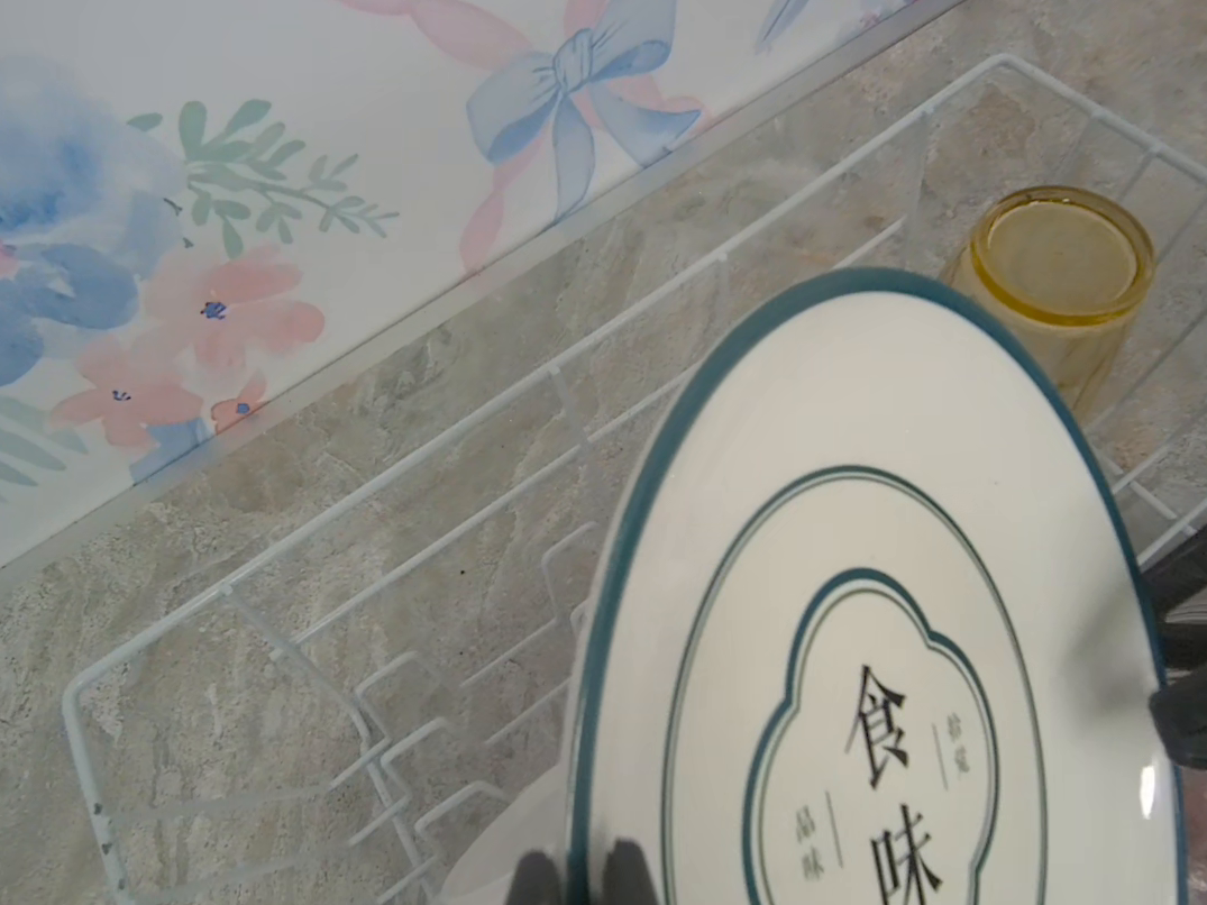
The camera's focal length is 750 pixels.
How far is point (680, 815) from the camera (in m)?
0.114
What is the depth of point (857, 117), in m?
0.483
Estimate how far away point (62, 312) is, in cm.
36.3
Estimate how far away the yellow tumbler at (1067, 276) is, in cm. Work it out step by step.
Actual size ≈ 6.7 cm
Endpoints: (994, 203), (1127, 337)
Size in the image = √((1127 - 994)² + (337 - 203)²) = 189 px
Depth = focal length × actual size / size in the image = 750 × 6.7 / 189 = 26.6 cm
